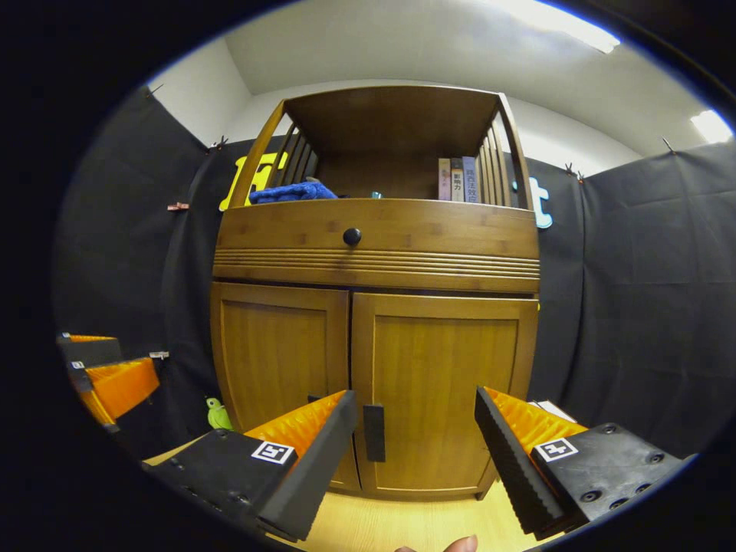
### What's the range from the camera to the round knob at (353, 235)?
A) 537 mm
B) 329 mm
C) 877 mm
B

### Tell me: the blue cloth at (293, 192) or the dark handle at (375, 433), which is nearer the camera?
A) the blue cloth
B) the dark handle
B

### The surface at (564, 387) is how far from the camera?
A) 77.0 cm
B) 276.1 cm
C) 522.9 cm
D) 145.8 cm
A

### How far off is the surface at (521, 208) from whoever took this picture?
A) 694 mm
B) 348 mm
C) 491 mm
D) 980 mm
B

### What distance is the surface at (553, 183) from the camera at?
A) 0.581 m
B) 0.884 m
B

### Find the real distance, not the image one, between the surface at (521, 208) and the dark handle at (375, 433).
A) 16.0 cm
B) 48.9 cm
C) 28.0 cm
B

